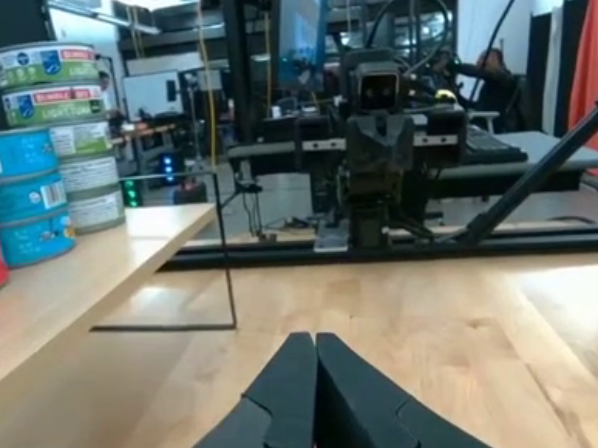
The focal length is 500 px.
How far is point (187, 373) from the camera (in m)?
0.474
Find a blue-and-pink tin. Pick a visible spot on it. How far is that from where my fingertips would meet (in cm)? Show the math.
Where the fingertips would meet: pixel (311, 363), depth ≈ 11.0 cm
Blue-and-pink tin: pixel (11, 153), depth ≈ 35.1 cm
Forward = object depth − fingertip depth = 35.1 − 11.0 = 24.1 cm
Right of the fingertips ≈ -18.9 cm
Down from the fingertips ≈ -10.5 cm
Total distance = √(forward² + right² + down²) = √(24.1² + (-18.9)² + (-10.5)²) = 32.4 cm
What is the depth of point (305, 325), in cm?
59.1
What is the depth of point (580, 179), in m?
1.073
